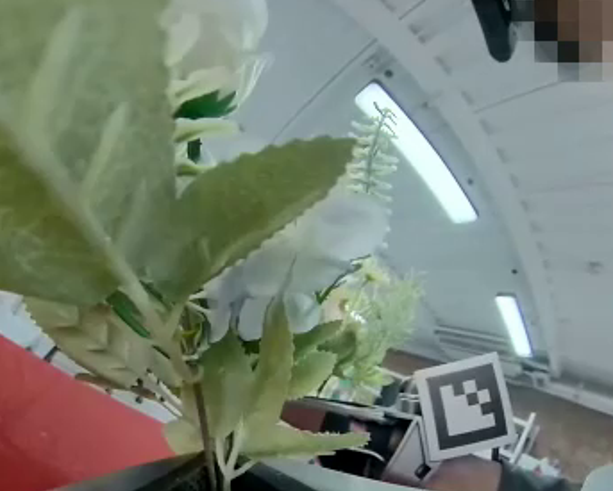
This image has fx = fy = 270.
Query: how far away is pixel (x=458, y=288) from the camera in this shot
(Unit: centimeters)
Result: 347
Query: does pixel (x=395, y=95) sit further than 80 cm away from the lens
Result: Yes.
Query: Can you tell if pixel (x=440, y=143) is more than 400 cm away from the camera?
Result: No.
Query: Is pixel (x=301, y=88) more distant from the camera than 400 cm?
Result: No.
